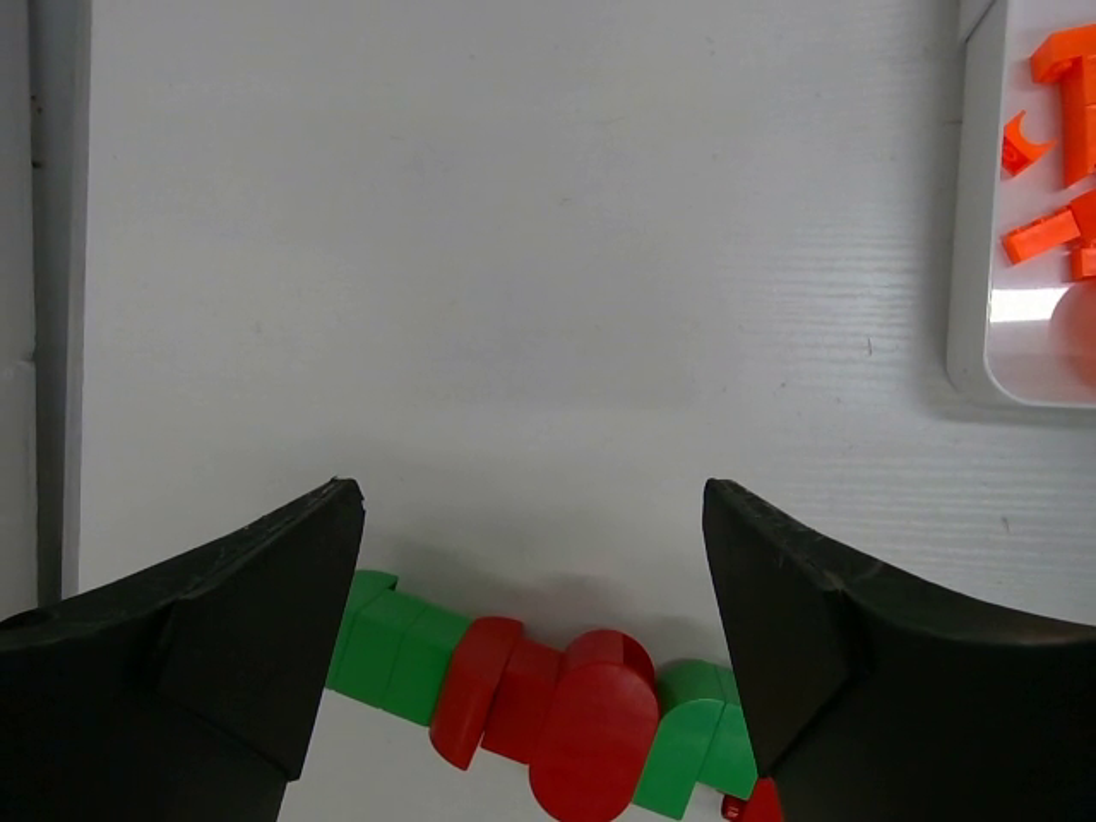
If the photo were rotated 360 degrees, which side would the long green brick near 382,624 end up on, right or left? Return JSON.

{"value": "left"}

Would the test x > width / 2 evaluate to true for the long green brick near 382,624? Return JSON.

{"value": "no"}

